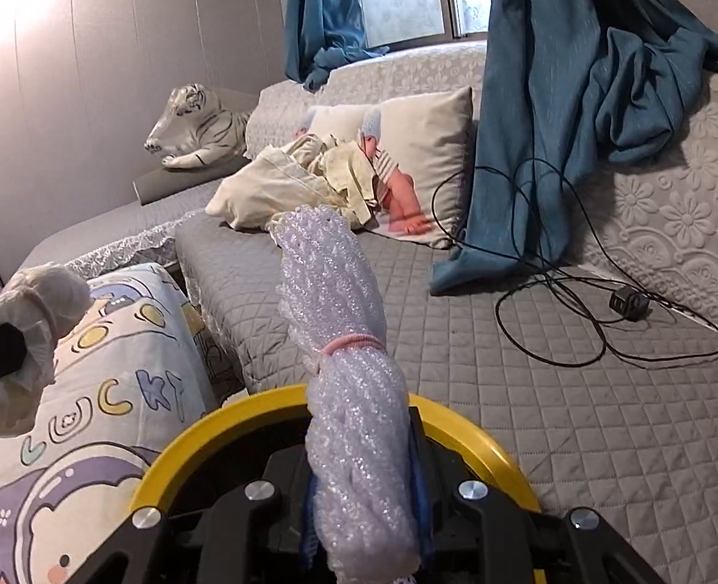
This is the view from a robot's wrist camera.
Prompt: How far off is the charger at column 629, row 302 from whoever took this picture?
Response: roughly 496 mm

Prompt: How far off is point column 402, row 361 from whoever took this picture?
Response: roughly 477 mm

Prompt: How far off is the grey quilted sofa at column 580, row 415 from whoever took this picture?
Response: roughly 358 mm

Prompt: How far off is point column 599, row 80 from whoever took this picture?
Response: roughly 526 mm

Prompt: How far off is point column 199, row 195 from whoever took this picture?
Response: roughly 1656 mm

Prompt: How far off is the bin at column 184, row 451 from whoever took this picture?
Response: roughly 237 mm

